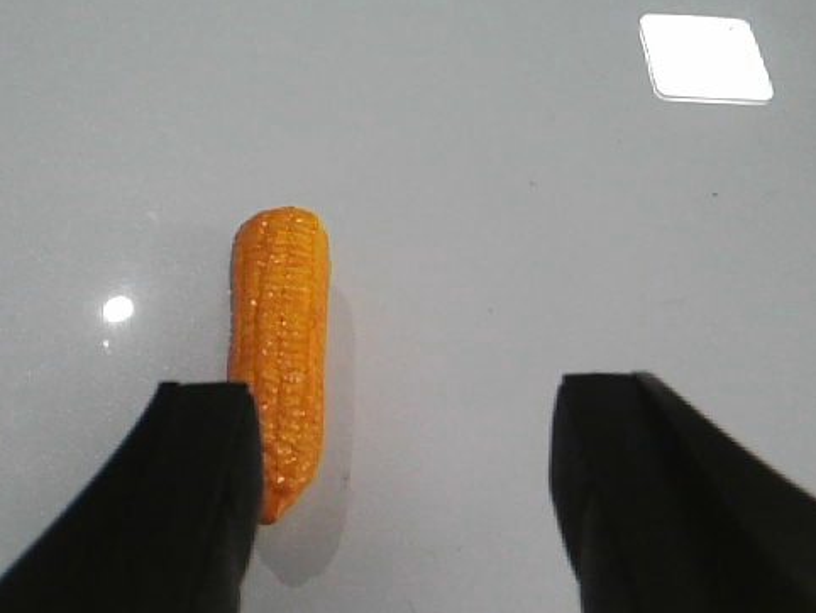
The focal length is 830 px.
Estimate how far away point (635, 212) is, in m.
0.436
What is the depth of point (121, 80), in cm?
47.0
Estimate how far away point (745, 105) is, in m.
0.491
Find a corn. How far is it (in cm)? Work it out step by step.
Location: (281, 249)
Opposite edges: (272, 522), (282, 209)
Span in pixels = sqrt((282 - 272)^2 + (522 - 209)^2) = 313 px
Actual span ≈ 13.0 cm
Depth = focal length * actual span / span in pixels = 830 * 13.0 / 313 = 34.5 cm
